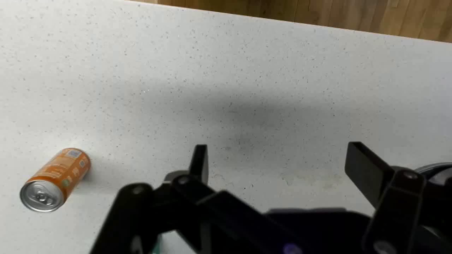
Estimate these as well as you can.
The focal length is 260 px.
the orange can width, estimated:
5.7 centimeters
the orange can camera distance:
35.9 centimeters
